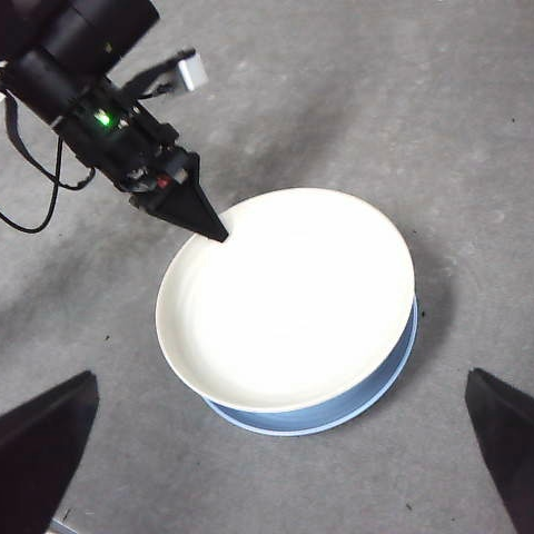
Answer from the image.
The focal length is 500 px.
left or right of the jaws: the blue plate at (385, 383) -> right
The white plate at (289, 295): how far in front of the fingers, along the direction the hand points? I need it in cm. -> about 27.3 cm
With 10 cm more along my pointing direction, would I still be short of the blue plate at (385, 383)? (yes/no) -> yes
Lateral shift needed to align the end effector with the white plate at (289, 295)? I need it in cm. -> 0.7 cm right
